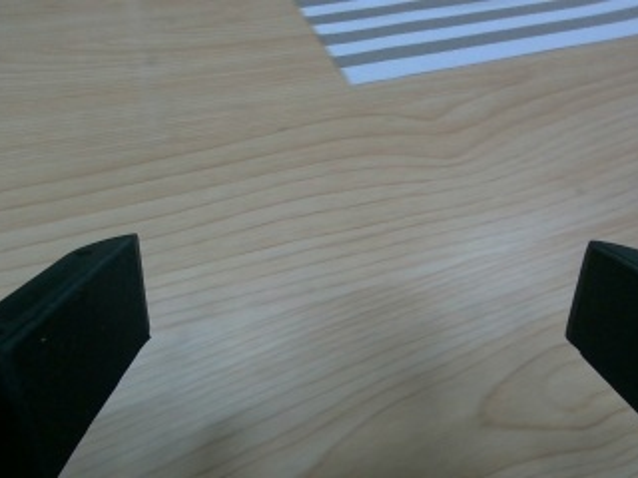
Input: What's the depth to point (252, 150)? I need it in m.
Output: About 0.180 m.
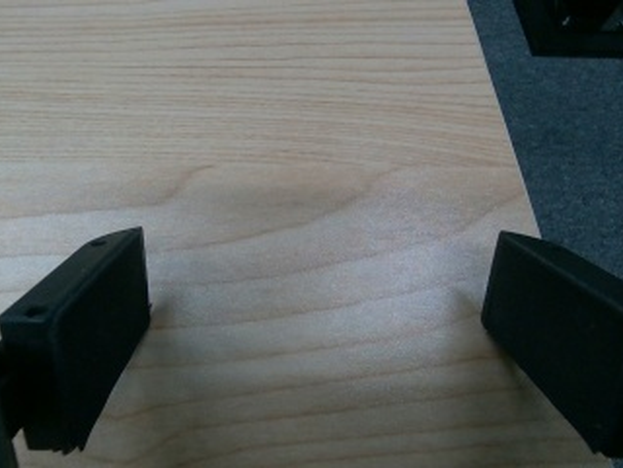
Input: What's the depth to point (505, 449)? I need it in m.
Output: About 0.093 m.
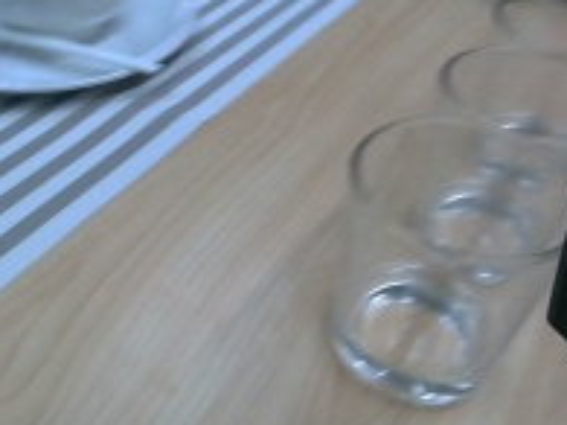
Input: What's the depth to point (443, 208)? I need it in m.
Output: About 0.272 m.
